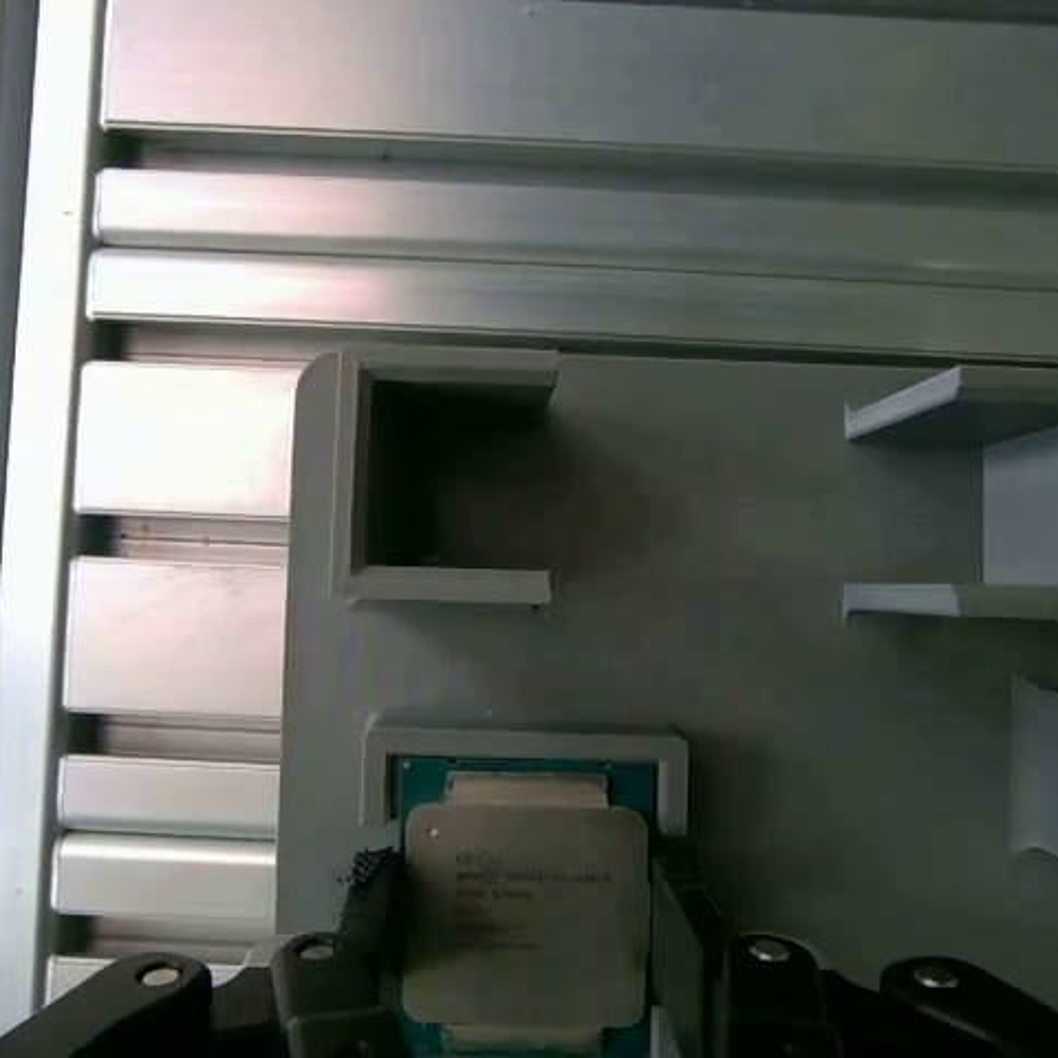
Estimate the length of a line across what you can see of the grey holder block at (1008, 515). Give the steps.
Actual size: about 3.8 cm
Opposite edges: (1007, 615), (1010, 368)
Apparent size = sqrt((1010 - 1007)^2 + (615 - 368)^2) = 247 px
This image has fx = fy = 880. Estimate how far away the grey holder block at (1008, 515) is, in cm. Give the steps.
Distance = focal length * actual size / apparent size = 880 * 3.8 / 247 = 13.5 cm
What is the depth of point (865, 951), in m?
0.17
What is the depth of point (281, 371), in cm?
17.7
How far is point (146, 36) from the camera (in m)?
0.18
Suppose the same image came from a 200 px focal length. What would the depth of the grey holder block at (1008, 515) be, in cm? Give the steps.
Distance = focal length * actual size / apparent size = 200 * 3.8 / 247 = 3.1 cm
